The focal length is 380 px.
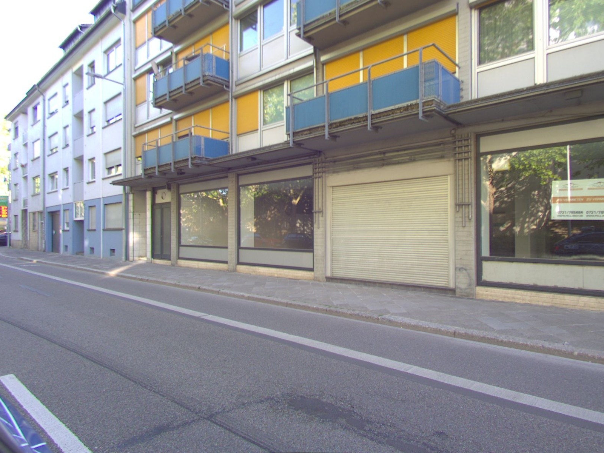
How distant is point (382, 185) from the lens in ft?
30.4

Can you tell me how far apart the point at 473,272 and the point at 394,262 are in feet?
6.16

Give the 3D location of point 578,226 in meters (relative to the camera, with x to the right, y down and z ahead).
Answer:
(13.26, 0.01, 17.91)

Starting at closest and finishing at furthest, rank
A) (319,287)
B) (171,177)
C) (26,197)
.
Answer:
(319,287) → (171,177) → (26,197)

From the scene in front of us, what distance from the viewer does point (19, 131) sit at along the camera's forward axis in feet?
115

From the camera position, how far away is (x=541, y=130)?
7008 millimetres

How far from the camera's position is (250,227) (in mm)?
13526

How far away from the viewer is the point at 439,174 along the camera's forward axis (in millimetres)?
8307

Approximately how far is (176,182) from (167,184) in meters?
0.72

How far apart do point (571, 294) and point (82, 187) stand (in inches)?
993

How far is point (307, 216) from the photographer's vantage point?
21925 millimetres

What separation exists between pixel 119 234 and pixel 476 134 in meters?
17.7

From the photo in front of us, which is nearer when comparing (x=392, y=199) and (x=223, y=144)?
(x=392, y=199)

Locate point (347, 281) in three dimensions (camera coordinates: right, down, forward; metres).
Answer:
(1.20, 1.40, 9.93)

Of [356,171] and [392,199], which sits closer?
[392,199]

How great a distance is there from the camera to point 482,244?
7.81 meters

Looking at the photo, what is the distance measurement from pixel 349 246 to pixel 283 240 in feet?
35.1

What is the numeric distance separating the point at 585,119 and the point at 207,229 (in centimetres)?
1401

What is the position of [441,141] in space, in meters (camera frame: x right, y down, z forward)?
(3.03, -1.79, 8.13)

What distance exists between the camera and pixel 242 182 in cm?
1301

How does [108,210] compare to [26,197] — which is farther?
[26,197]

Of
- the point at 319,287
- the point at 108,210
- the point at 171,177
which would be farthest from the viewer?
the point at 108,210

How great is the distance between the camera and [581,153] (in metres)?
7.71
